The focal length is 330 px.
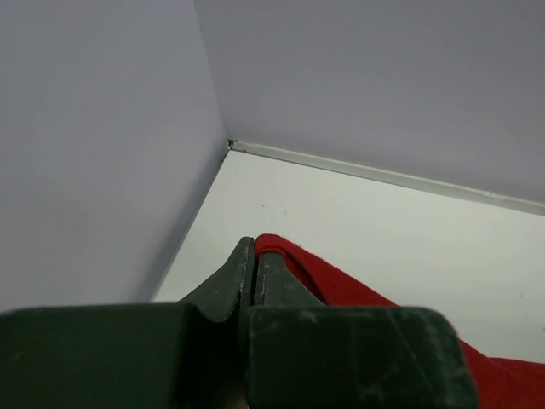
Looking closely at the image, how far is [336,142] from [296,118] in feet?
0.341

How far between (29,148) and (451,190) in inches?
29.45

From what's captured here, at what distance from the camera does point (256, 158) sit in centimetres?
79.6

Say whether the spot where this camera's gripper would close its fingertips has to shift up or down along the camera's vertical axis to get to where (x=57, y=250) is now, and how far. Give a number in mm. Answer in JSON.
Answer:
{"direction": "down", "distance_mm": 37}

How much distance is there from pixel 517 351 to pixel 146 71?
29.12 inches

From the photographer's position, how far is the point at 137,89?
488 millimetres

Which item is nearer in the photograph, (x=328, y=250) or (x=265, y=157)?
(x=328, y=250)

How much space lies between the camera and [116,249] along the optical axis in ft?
1.752

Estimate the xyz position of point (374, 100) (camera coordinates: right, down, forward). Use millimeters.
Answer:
(186, -203, 621)

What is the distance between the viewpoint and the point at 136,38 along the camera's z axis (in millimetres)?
461

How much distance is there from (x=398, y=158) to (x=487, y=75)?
0.238 metres

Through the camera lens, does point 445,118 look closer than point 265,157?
Yes

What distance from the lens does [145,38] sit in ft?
1.562

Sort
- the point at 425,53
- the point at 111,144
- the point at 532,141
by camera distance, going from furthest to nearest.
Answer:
the point at 532,141, the point at 425,53, the point at 111,144

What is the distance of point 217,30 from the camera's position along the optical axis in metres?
0.599

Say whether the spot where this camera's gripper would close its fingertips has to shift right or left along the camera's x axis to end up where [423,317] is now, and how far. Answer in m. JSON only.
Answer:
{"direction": "right", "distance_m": 0.021}

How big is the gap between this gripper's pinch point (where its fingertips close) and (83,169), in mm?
376

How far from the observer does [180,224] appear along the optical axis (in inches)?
27.92

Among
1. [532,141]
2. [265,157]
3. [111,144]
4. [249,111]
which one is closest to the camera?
[111,144]

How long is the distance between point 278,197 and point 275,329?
2.296 feet

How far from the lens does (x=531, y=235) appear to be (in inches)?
25.77

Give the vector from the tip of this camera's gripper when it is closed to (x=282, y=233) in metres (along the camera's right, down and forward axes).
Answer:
(0.021, 0.032, 0.533)

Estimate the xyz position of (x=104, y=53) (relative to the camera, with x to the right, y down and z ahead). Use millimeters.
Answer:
(-215, -196, 415)

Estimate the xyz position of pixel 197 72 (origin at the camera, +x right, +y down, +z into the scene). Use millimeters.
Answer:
(-150, -262, 637)

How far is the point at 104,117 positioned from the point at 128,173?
0.333 ft

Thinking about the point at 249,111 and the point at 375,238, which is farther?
the point at 249,111

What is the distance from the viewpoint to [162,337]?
0.034 m
